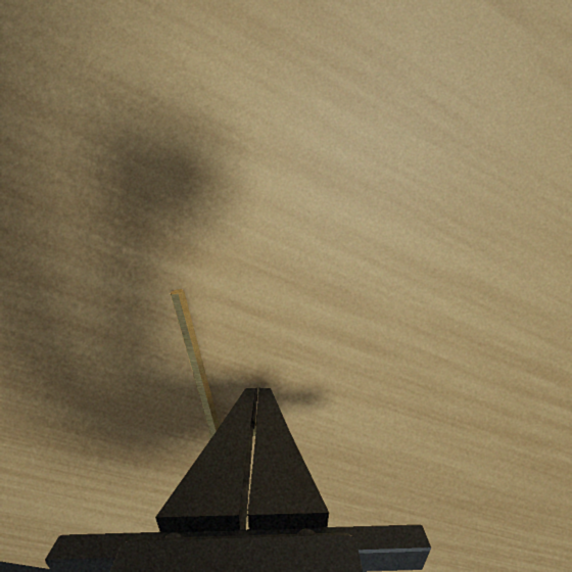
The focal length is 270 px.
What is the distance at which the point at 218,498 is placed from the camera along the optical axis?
7.9 cm

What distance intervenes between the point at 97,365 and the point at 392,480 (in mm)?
183

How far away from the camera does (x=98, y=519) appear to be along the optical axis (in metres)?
0.180

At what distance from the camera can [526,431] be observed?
0.154 metres

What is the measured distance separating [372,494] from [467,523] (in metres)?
0.083

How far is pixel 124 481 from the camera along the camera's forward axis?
164mm

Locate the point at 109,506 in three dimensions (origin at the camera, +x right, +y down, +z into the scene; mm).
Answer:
(-114, 142, 174)

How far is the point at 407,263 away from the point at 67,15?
0.443 feet

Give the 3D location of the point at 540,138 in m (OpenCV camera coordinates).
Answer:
(0.088, -0.051, 0.093)

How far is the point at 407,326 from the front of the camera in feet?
0.404

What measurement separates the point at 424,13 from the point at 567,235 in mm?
97

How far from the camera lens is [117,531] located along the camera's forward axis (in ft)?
0.611

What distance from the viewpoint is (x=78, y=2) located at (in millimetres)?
76

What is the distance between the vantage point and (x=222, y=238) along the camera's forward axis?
0.343 ft

